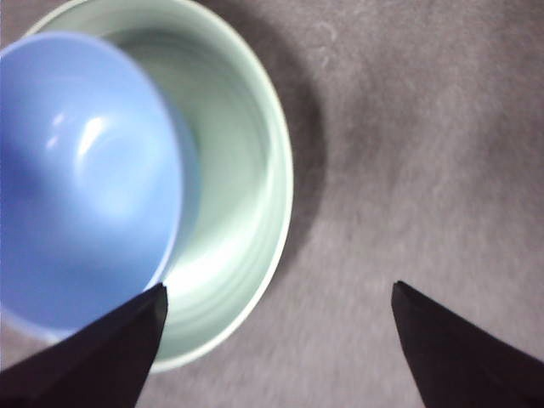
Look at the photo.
[INFO] depth reading for the spot at pixel (482, 49): 177 millimeters
[INFO] camera range to the spot at pixel (350, 231): 198 millimeters
[INFO] the bowl at (82, 178) observed depth: 239 millimeters
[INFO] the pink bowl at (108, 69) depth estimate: pink bowl not found
